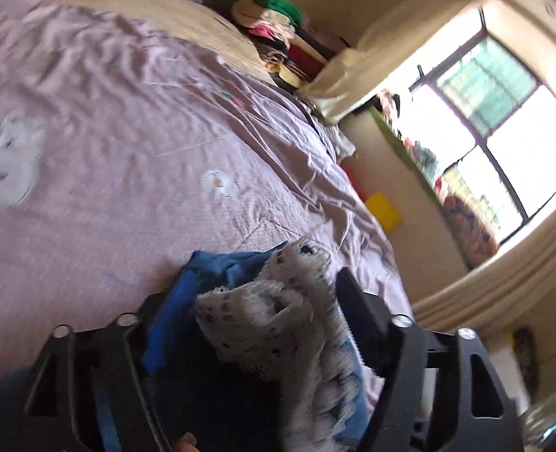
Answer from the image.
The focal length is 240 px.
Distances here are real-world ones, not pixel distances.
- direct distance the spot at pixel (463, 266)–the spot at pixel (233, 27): 201.3 cm
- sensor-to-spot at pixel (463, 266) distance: 120.1 cm
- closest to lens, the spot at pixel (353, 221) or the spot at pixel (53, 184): the spot at pixel (53, 184)
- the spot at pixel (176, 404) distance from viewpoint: 9.9 cm
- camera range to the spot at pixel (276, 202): 30.3 cm
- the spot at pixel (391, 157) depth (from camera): 159.9 cm
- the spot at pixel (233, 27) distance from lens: 106.2 cm
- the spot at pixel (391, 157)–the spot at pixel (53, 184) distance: 184.1 cm
